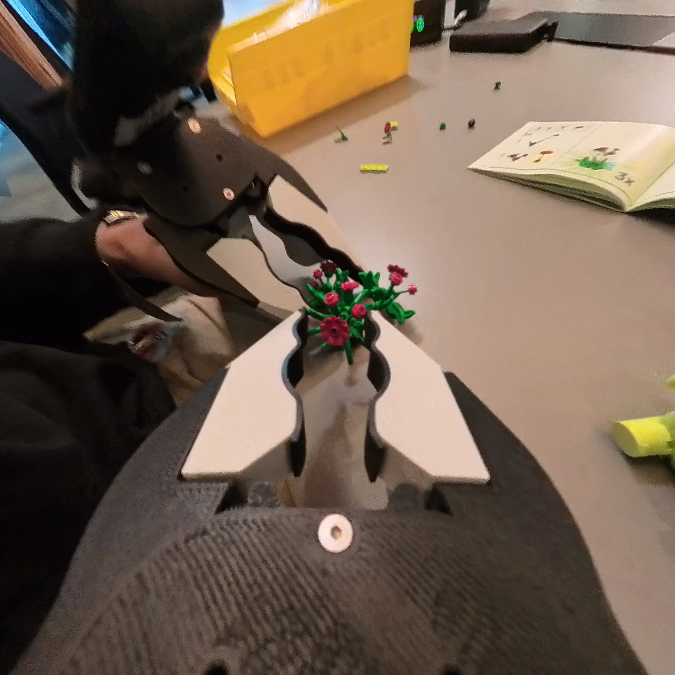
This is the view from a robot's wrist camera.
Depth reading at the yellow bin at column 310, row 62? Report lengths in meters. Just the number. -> 0.391
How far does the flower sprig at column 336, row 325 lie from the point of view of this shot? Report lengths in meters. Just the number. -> 0.137
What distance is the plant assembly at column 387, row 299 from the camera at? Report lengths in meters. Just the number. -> 0.181
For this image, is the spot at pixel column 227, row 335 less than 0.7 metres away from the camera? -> Yes
